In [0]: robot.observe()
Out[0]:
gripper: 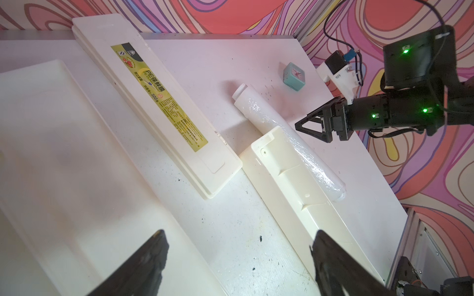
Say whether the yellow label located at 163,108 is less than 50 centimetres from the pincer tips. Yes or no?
yes
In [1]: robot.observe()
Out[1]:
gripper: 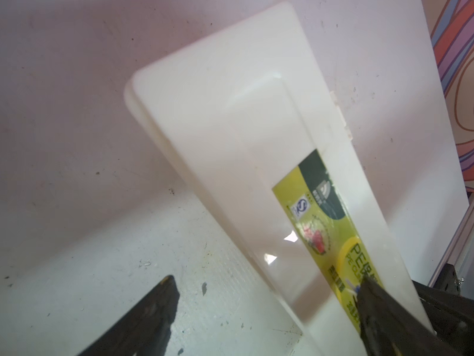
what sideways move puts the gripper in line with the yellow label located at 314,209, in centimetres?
2.5 centimetres to the right
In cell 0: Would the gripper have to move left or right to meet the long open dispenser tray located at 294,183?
right
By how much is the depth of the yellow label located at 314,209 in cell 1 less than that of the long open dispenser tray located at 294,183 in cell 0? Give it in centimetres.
25.7 centimetres
